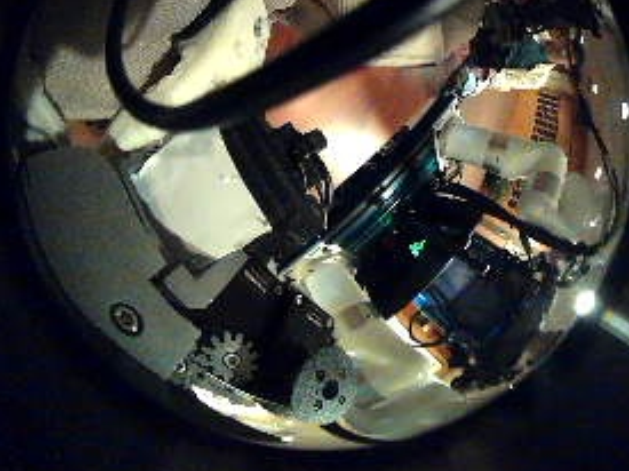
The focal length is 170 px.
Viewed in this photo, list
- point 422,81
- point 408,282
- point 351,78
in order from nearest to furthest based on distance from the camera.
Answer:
point 351,78
point 422,81
point 408,282

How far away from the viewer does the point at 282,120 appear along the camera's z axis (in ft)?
0.436

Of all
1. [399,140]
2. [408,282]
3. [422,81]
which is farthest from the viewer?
[408,282]

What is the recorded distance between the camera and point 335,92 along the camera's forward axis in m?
0.128

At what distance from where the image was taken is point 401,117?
178 mm

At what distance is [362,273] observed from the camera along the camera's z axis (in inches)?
20.49

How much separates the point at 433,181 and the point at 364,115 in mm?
381

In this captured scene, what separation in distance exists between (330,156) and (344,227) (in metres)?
0.204

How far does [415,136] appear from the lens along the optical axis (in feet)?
0.985

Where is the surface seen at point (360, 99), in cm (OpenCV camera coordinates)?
(5.1, -13.9, 14.1)

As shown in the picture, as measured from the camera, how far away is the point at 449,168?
1.280 feet

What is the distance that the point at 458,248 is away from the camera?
32.2cm

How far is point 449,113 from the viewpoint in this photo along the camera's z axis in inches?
10.51

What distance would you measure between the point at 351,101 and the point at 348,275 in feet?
1.102

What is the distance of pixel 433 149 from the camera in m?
0.331

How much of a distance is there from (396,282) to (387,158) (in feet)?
1.024

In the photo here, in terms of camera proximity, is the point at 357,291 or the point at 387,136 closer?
the point at 387,136

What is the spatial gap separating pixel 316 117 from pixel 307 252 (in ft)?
0.884

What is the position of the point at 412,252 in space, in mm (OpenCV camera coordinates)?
(254, 67, 457)

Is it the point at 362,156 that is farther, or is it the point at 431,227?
the point at 431,227

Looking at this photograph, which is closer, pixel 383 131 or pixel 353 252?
pixel 383 131

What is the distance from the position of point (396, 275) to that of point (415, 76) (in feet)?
1.488

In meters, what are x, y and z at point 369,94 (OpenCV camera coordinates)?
(0.064, -0.147, 0.140)
